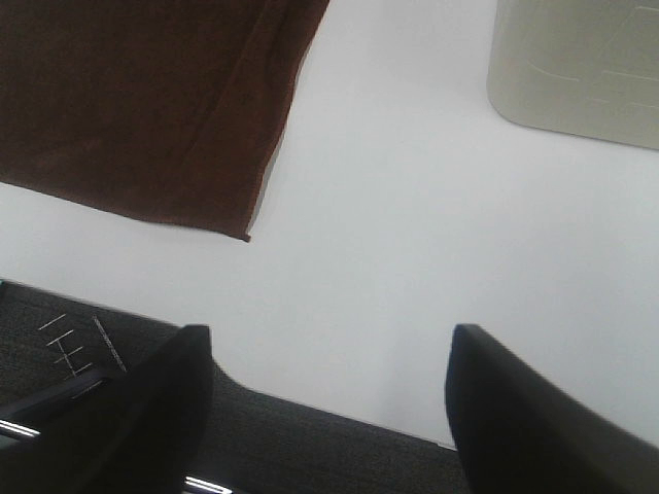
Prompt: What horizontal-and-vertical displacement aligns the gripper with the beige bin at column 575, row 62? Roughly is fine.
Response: 0.15 m to the right and 0.06 m up.

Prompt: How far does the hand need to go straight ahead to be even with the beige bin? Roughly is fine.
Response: 0.21 m.

